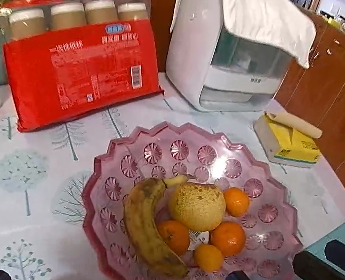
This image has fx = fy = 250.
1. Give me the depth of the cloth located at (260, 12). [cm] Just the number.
40.3
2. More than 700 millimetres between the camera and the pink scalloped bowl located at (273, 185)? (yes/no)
No
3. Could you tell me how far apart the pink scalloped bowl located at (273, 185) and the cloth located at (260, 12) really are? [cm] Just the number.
30.4
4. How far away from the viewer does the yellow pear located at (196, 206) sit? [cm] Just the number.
28.5
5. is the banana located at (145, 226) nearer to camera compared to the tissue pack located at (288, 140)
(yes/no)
Yes
